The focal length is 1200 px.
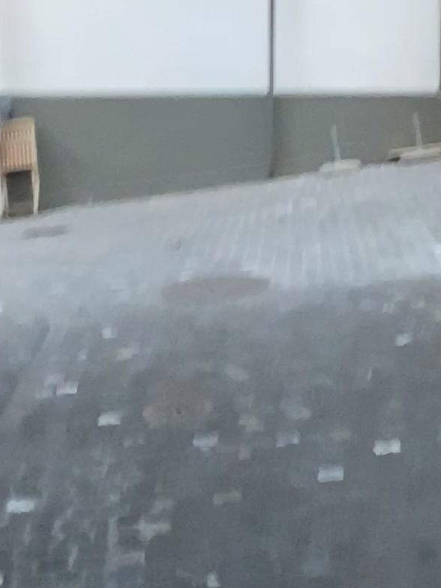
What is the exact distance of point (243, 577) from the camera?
3499mm

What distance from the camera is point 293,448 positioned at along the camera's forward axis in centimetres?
457

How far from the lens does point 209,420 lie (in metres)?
4.96

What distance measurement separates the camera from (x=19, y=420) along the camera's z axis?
199 inches

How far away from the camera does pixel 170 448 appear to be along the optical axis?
4.66 meters
